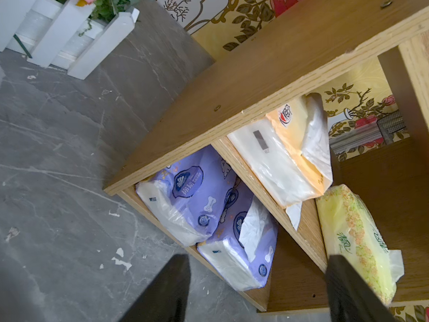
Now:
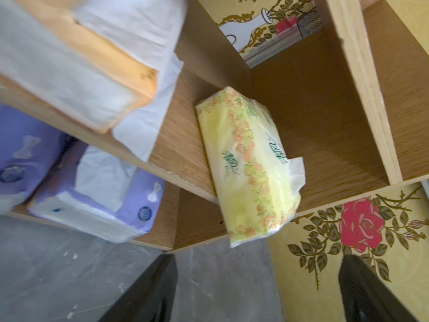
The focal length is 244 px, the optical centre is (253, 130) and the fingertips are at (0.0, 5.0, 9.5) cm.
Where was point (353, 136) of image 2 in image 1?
out of view
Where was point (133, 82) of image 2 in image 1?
[316, 185]
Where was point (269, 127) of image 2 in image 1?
[370, 219]
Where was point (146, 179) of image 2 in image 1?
[266, 242]
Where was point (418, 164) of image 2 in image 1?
out of view
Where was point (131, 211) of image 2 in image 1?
[255, 265]
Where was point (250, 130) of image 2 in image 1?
[360, 220]
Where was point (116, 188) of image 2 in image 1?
[254, 244]
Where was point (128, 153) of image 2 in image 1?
[289, 223]
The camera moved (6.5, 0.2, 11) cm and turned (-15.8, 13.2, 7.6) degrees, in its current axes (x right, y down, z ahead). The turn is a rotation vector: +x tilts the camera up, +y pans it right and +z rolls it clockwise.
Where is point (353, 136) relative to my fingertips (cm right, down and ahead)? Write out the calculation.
Match in image 1: out of view, so can't triangulate
Depth by eye ≈ 28.0 cm
Right of the camera = (x - centre x) × depth / focal length = (353 - 253) × 28.0 / 244 = 11.5 cm
Down from the camera = (y - centre y) × depth / focal length = (136 - 130) × 28.0 / 244 = 0.7 cm
From the fingertips = (right, down, depth) - fingertips = (11.5, 0.7, 28.0) - (0.0, 5.0, 9.5) = (11.5, -4.3, 18.5) cm
Between the fingers? no
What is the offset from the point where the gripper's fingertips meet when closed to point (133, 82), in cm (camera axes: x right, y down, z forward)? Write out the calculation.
Match in image 1: (316, 185)
Lens distortion: small
With the camera's turn undone = (316, 185) rotated by (15.8, -13.2, -7.6) degrees = (260, 111)
Shift in x = 260 - 133 = 127 px
Pixels from centre = 260 - 253 = 7 px
Depth = (focal length × move right - pixels from centre × move ahead) / shift = (244 × 6.5 - 7 × 11) / 127 = (1586 - 77) / 127 = 1509 / 127 = 11.9 cm
Right of the camera = (x - centre x) × depth / focal length = (133 - 253) × 11.9 / 244 = -5.9 cm
Down from the camera = (y - centre y) × depth / focal length = (82 - 130) × 11.9 / 244 = -2.3 cm
From the fingertips = (right, down, depth) - fingertips = (-5.9, -2.3, 11.9) - (0.0, 5.0, 9.5) = (-5.9, -7.3, 2.4) cm
Between the fingers? no
